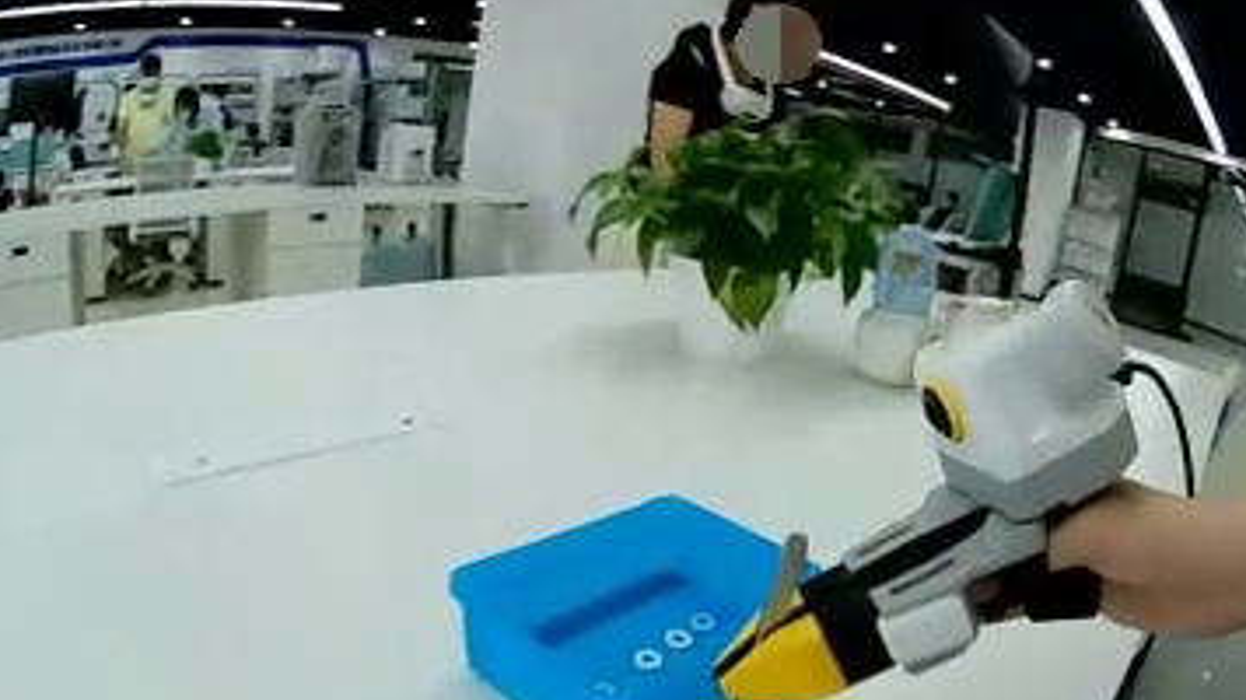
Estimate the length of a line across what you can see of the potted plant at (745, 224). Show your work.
Real span: about 24.0 cm
Opposite edges: (703, 136), (786, 310)
Span in the image = sqrt((786 - 703)^2 + (310 - 136)^2) = 193 px
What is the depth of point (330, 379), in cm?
69.4
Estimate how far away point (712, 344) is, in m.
0.98
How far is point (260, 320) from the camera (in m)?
0.85
